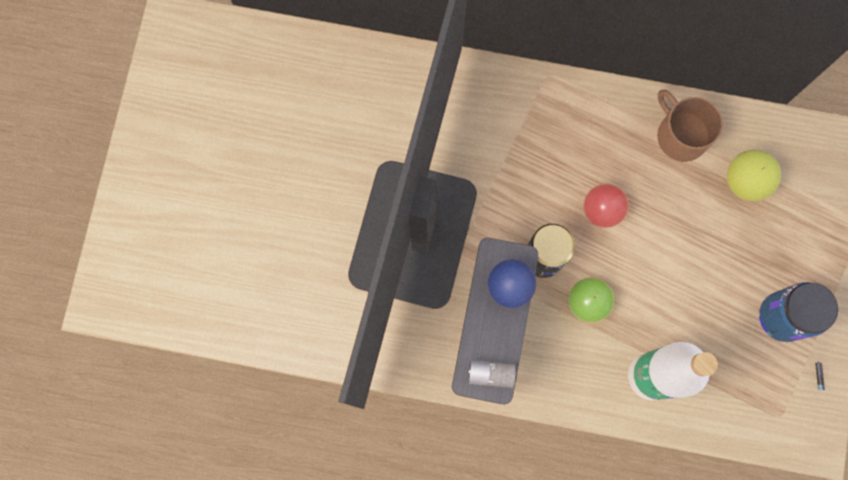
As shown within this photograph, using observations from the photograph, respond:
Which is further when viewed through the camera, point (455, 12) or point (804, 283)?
point (804, 283)

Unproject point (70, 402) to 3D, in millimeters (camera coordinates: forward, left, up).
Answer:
(2308, 836, -384)

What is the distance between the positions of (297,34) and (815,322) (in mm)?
945

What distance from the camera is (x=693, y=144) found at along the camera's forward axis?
1.61 m

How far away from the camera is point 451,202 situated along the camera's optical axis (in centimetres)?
158.9

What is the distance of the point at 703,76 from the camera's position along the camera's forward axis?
6.969 feet

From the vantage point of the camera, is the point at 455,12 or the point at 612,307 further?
the point at 612,307

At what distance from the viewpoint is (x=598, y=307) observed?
150.3 cm

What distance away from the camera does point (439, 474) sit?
227.6cm

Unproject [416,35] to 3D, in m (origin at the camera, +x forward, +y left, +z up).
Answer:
(2.205, 0.017, 0.462)

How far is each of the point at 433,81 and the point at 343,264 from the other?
49.4 centimetres

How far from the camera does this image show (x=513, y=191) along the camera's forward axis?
1.60 m

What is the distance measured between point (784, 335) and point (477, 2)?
2.973 ft

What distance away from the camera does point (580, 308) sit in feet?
4.95

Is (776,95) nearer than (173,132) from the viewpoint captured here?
No

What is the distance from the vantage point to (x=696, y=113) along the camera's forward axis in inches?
63.39

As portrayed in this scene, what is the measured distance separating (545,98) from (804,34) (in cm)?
57.8
